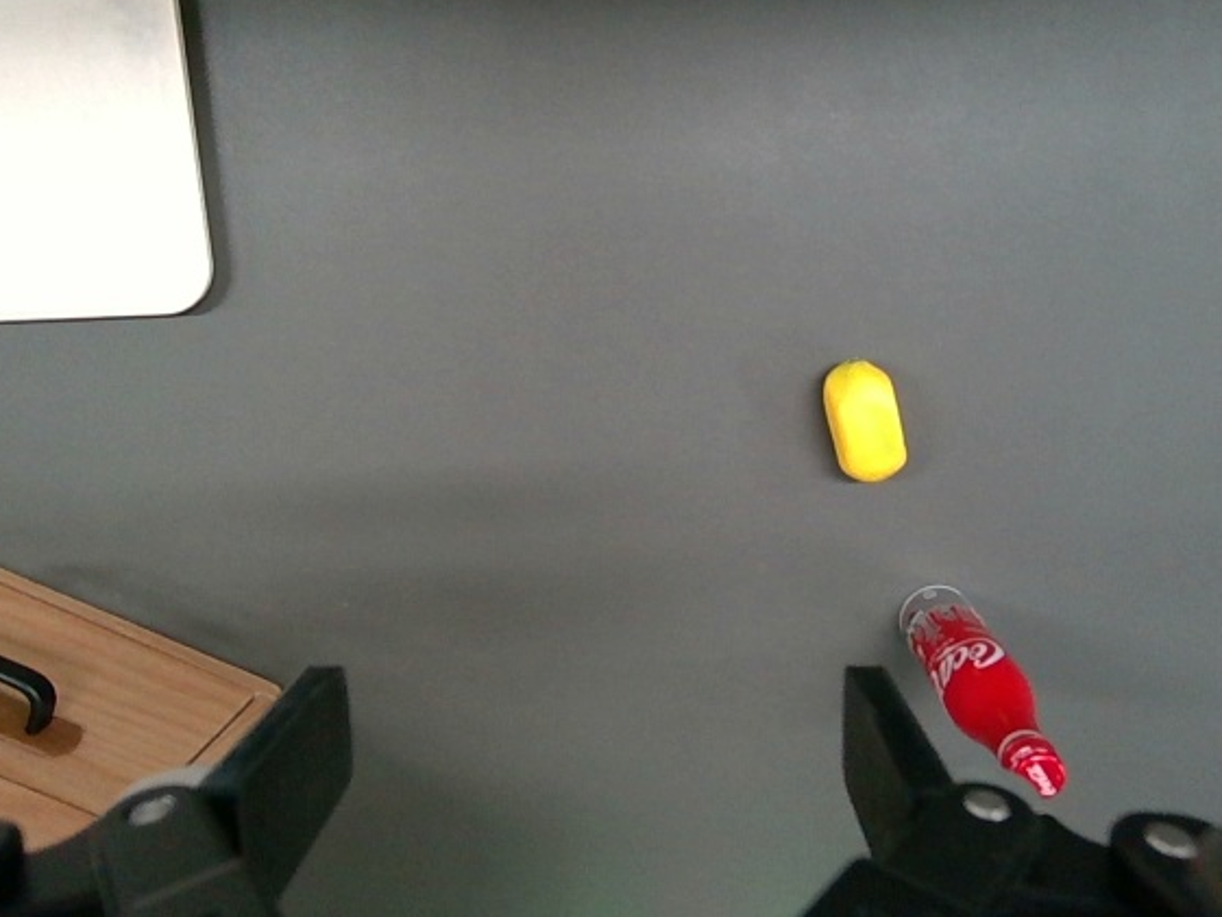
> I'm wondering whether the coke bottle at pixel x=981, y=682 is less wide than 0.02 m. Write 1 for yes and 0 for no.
0
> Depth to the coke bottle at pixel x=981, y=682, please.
0.485 m
